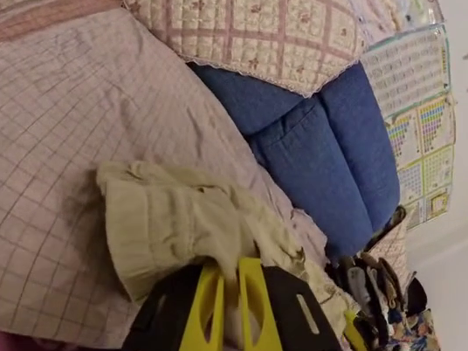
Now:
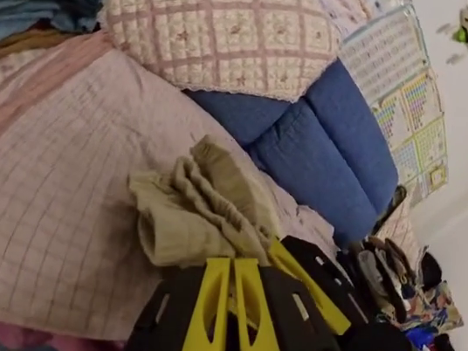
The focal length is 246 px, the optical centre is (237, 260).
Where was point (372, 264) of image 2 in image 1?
[361, 283]
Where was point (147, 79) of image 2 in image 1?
[151, 43]
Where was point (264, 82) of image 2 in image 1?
[278, 69]
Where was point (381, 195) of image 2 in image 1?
[381, 212]
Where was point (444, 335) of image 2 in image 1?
out of view
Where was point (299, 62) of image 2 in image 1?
[318, 55]
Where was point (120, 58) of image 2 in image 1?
[125, 17]
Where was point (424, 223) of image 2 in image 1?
[418, 249]
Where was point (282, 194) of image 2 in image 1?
[278, 193]
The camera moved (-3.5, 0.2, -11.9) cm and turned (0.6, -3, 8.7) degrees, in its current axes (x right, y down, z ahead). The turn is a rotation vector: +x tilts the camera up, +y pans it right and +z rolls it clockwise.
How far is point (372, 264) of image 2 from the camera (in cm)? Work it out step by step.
In image 1: (361, 283)
Lens distortion: too large to triangulate
Estimated depth ≈ 165.4 cm
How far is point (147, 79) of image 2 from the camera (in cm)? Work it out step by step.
In image 1: (151, 43)
Lens distortion: too large to triangulate
Estimated depth ≈ 83.6 cm
